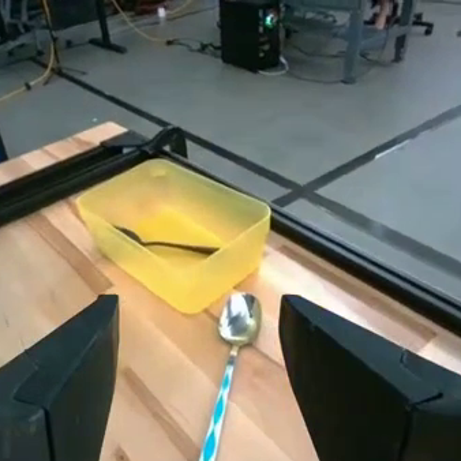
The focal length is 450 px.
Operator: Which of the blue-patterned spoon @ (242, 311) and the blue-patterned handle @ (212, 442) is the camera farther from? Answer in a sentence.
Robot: Between the blue-patterned spoon @ (242, 311) and the blue-patterned handle @ (212, 442), the more distant from the lens is the blue-patterned spoon.
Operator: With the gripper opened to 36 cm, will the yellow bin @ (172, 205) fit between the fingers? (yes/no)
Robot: yes
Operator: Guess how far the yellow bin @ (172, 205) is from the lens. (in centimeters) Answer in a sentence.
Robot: The distance between the lens and the yellow bin @ (172, 205) is 56.3 cm.
